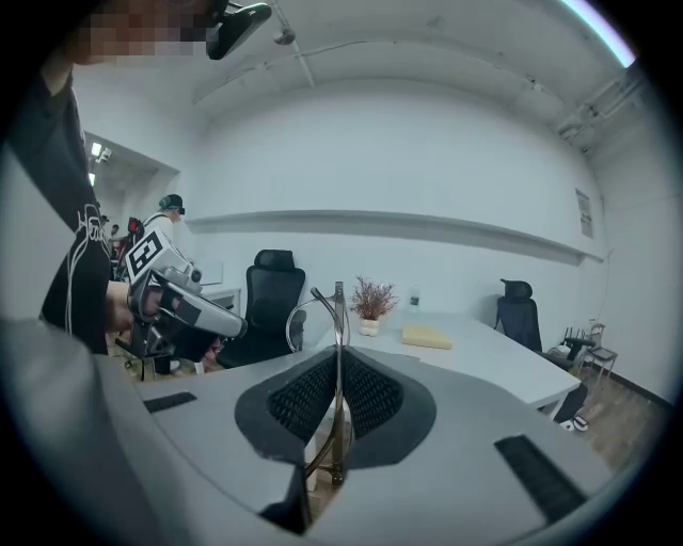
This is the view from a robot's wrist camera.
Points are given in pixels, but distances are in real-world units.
Q: Straight-line distance, pixel [449, 251] to pixel [276, 192]? Tell me briefly.
A: approx 1.58 m
Q: Estimate the camera's range to pixel [398, 142]. Answer in a sentence.
A: That's 1.11 m.
Q: how far between pixel [283, 324] and pixel [260, 256]
Answer in a sentence.
A: The distance is about 0.62 m.
Q: Give me the range from the camera to pixel [260, 256]. Tell me briefly.
A: Around 1.32 m.
